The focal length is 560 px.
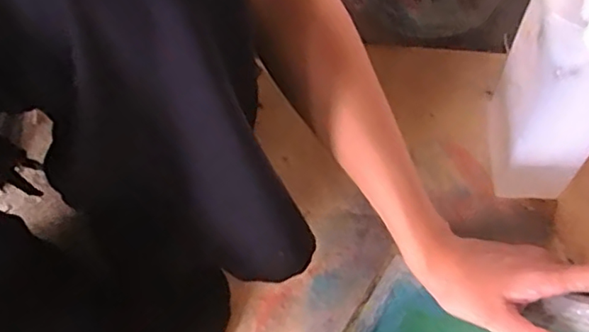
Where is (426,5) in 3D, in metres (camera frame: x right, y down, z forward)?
(0.130, -0.158, 0.537)

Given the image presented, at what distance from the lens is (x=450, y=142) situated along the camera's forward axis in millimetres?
535

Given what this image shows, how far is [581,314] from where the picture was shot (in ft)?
1.060

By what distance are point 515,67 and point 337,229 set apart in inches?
8.19

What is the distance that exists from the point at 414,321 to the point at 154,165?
0.220m

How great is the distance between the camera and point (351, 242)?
500 mm

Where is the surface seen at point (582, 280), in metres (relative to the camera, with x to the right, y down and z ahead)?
(0.176, 0.071, 0.327)

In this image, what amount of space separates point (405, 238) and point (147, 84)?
7.96 inches

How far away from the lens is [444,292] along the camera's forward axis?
0.359 metres

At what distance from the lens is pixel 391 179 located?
36.3 cm

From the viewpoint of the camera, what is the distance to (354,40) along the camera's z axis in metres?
0.354

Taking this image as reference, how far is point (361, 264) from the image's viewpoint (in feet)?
1.604

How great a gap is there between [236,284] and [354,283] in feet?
0.330

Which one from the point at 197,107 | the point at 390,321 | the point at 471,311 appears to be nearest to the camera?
the point at 197,107

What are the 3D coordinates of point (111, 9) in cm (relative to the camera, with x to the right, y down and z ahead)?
(-6.2, -5.4, 20.3)

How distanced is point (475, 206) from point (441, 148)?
0.220 ft

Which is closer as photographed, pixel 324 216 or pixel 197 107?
pixel 197 107

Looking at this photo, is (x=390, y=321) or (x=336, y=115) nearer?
(x=336, y=115)

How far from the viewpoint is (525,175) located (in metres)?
0.499

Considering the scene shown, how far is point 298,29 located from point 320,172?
0.214 meters

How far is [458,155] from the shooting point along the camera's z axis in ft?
1.732

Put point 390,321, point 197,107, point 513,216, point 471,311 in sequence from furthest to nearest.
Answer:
point 513,216, point 390,321, point 471,311, point 197,107
